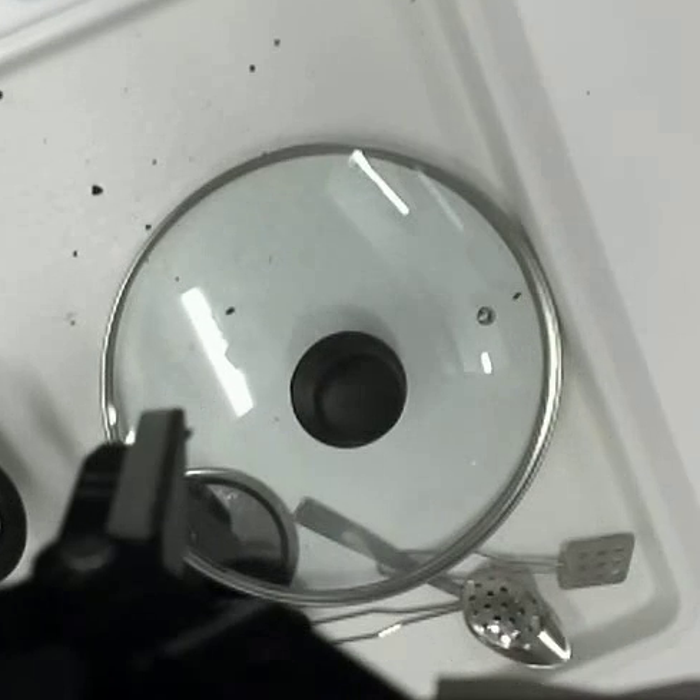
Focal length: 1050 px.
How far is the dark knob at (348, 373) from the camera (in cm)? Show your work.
Physical size ≈ 5.8 cm
Edges: (348, 332), (348, 447)
Size in the image = 447 - 332 = 115 px
Depth = focal length × physical size / size in the image = 1050 × 5.8 / 115 = 53.0 cm
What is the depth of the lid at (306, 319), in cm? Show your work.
Physical size ≈ 25.1 cm
Edges: (217, 181), (459, 558)
Size in the image = √((459 - 217)² + (558 - 181)²) = 448 px
Depth = focal length × physical size / size in the image = 1050 × 25.1 / 448 = 58.8 cm
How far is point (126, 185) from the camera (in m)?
0.55
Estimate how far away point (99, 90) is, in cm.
53.8
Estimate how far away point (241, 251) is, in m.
0.56
